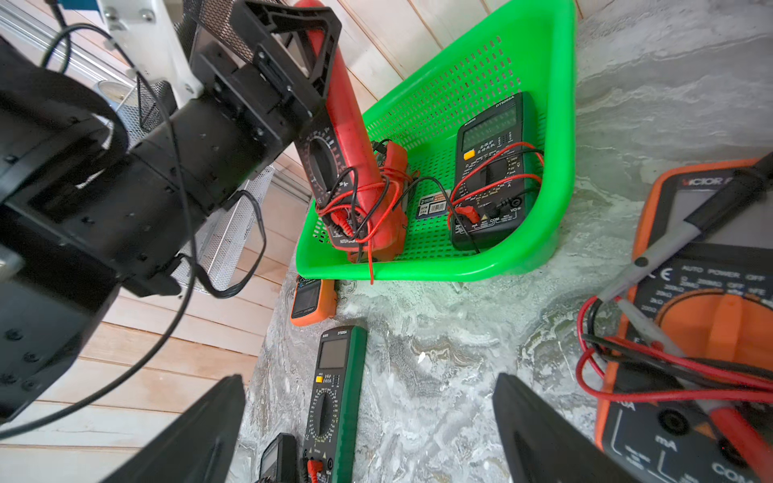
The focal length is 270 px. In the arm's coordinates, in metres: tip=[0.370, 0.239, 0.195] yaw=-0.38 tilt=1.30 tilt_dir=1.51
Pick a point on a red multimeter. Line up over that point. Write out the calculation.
Red multimeter: pixel (350, 138)
Spot straight below the gripper: (572, 437)
Offset right in the image ≈ -0.028 m
Offset up in the image ≈ 0.185 m
Image right, in the arm's axes = (cos(yaw), sin(yaw)) = (cos(-0.38), sin(-0.38)) = (0.929, -0.371)
Image up, in the arm's axes = (-sin(yaw), cos(yaw)) = (0.371, 0.929)
Move = offset right * image right + offset up * image up = -0.028 * (0.929, -0.371) + 0.185 * (0.371, 0.929) = (0.043, 0.182) m
New position = tip + move = (0.370, 0.239) + (0.043, 0.182) = (0.413, 0.421) m
Length of the move = sqrt(0.043^2 + 0.182^2) = 0.187 m
Lined up to begin with (within 0.02 m)? 0.187 >= 0.02, so no
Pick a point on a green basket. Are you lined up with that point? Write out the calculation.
Green basket: pixel (561, 125)
Spot straight below the gripper: (572, 437)
Offset right in the image ≈ 0.091 m, after correcting for the viewing angle (in raw pixels, the point is left of the landing spot)
Offset up in the image ≈ 0.146 m
Image right, in the arm's axes = (cos(yaw), sin(yaw)) = (cos(-0.38), sin(-0.38)) = (0.929, -0.371)
Image up, in the arm's axes = (-sin(yaw), cos(yaw)) = (0.371, 0.929)
Move = offset right * image right + offset up * image up = 0.091 * (0.929, -0.371) + 0.146 * (0.371, 0.929) = (0.139, 0.102) m
New position = tip + move = (0.370, 0.239) + (0.139, 0.102) = (0.509, 0.341) m
Length of the move = sqrt(0.139^2 + 0.102^2) = 0.172 m
Lined up (within 0.02 m)? 0.172 >= 0.02, so no
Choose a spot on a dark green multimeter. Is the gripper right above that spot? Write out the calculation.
Dark green multimeter: pixel (494, 166)
Spot straight below the gripper: (572, 437)
Offset right in the image ≈ 0.034 m, after correcting for the viewing angle (in raw pixels, the point is left of the landing spot)
Offset up in the image ≈ 0.209 m
Image right, in the arm's axes = (cos(yaw), sin(yaw)) = (cos(-0.38), sin(-0.38)) = (0.929, -0.371)
Image up, in the arm's axes = (-sin(yaw), cos(yaw)) = (0.371, 0.929)
Move = offset right * image right + offset up * image up = 0.034 * (0.929, -0.371) + 0.209 * (0.371, 0.929) = (0.109, 0.182) m
New position = tip + move = (0.370, 0.239) + (0.109, 0.182) = (0.479, 0.421) m
Length of the move = sqrt(0.109^2 + 0.182^2) = 0.212 m
Lined up (within 0.02 m)? 0.212 >= 0.02, so no
